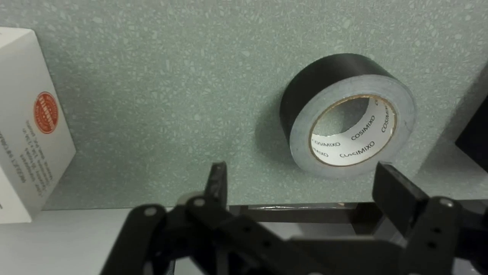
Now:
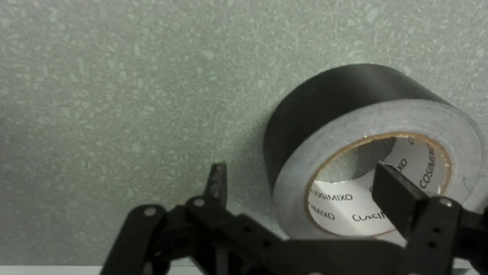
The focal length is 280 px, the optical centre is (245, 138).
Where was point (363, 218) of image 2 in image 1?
[346, 155]
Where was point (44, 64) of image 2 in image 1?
[145, 65]
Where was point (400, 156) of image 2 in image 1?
[371, 113]
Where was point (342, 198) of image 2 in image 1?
[333, 144]
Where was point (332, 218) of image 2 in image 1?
[326, 156]
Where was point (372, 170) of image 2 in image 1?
[354, 125]
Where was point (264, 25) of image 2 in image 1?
[280, 33]
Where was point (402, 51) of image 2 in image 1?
[367, 44]
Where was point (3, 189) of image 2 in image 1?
[107, 150]
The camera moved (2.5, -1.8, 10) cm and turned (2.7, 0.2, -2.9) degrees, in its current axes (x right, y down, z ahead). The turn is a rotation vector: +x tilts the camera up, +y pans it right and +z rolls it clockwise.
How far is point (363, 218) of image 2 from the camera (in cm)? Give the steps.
Same point in image 1: (346, 155)
Lens distortion: small
Without the rotation = (346, 155) rotated by (-2.7, -0.2, 2.9) degrees = (344, 173)
Shift in y = 173 - 218 = -45 px
Pixels from centre = 173 - 138 = 35 px
Depth = (focal length · move down - pixels from centre · move ahead) / shift = (280 · (-1.8) - 35 · 10) / (-45) = (-504 - 350) / (-45) = -854 / (-45) = 19.0 cm
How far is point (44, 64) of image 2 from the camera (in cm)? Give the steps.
Same point in image 1: (145, 65)
Lens distortion: small
Without the rotation = (145, 65) rotated by (-2.7, -0.2, 2.9) degrees = (149, 74)
Shift in x = 149 - 44 = 105 px
Pixels from centre = 149 - 245 = -96 px
Depth = (focal length · move right - pixels from centre · move ahead) / shift = (280 · 2.5 - (-96) · 10) / 105 = (700 - (-960)) / 105 = 1660 / 105 = 15.8 cm
